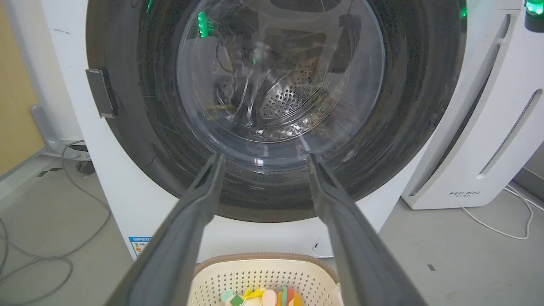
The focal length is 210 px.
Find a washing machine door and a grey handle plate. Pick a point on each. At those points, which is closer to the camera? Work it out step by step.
Washing machine door: pixel (140, 128), depth ≈ 28.7 cm
Grey handle plate: pixel (100, 93), depth ≈ 24.9 cm
Depths: 24.9 < 28.7
Answer: grey handle plate
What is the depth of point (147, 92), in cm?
27.7
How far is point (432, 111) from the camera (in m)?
0.300
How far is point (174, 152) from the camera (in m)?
0.320
